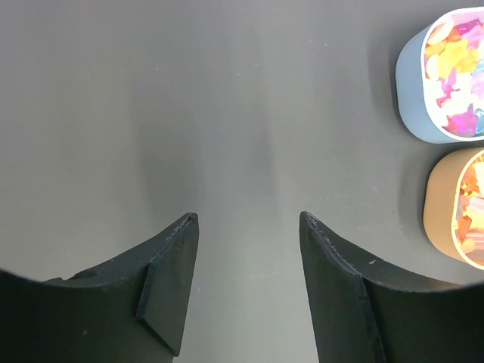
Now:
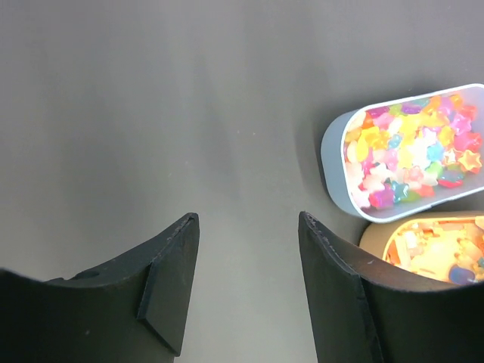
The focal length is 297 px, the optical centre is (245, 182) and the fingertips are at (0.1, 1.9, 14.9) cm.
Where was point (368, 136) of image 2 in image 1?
[454, 50]
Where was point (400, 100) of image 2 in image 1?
out of view
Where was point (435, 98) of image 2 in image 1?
out of view
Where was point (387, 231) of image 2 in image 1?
[463, 158]
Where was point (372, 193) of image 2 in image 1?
[454, 115]
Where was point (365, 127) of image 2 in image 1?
[451, 40]
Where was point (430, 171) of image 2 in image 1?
out of view
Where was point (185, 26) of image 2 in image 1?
out of view
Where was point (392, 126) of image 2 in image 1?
[483, 46]
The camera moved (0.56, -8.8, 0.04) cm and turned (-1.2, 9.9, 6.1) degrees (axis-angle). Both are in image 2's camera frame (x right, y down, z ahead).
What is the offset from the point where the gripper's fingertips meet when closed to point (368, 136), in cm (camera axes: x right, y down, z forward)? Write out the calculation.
Match in image 1: (454, 50)
Lens distortion: small
Corrected for the turn = (454, 50) rotated by (1.2, -9.9, -6.1) degrees = (373, 38)
Parallax in y = 38 − 136 = -98 px
Pixels from centre = 38 − 182 = -144 px
Depth = (focal length × move down − pixels from centre × move ahead) ÷ parallax = (297 × (-8.8) − (-144) × 0.04) ÷ (-98) = (-2613.6 − (-5.76)) ÷ (-98) = -2607.84 ÷ (-98) = 26.6 cm
Right of the camera = (x − centre x) × depth ÷ focal length = (368 − 245) × 26.6 ÷ 297 = 11.0 cm
Down from the camera = (y − centre y) × depth ÷ focal length = (136 − 182) × 26.6 ÷ 297 = -4.1 cm
From the fingertips = (right, down, depth) − fingertips = (11.0, -4.1, 26.6) − (0.1, 1.9, 14.9) = (10.9, -6.0, 11.7) cm
Between the fingers? no
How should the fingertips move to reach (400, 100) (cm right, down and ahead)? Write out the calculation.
Match in image 1: out of view, so can't triangulate
Depth ≈ 25.3 cm
Right of the camera = (x − centre x) × depth ÷ focal length = (400 − 245) × 25.3 ÷ 297 = 13.2 cm
Down from the camera = (y − centre y) × depth ÷ focal length = (100 − 182) × 25.3 ÷ 297 = -7.0 cm
From the fingertips = (right, down, depth) − fingertips = (13.2, -7.0, 25.3) − (0.1, 1.9, 14.9) = (13.1, -8.9, 10.4) cm
Between the fingers? no
